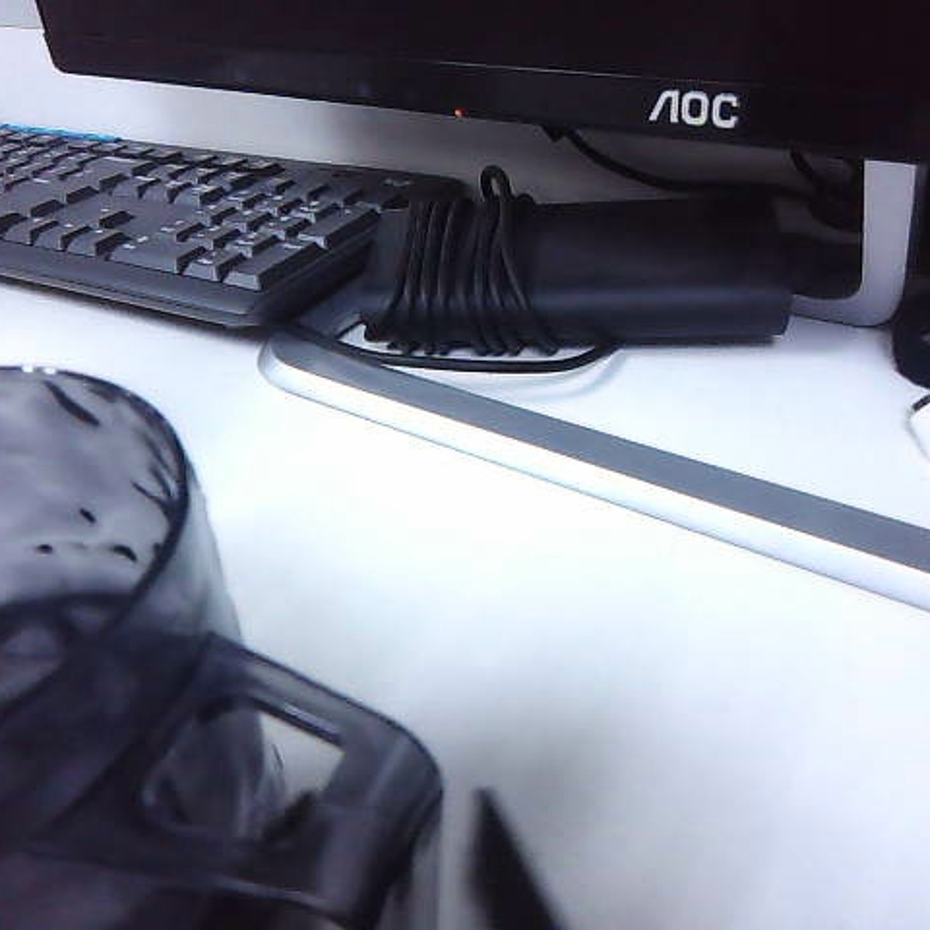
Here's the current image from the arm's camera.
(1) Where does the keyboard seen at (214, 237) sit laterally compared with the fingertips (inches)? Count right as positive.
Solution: -3.9
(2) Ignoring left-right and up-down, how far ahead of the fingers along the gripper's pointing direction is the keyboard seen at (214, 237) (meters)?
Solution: 0.270
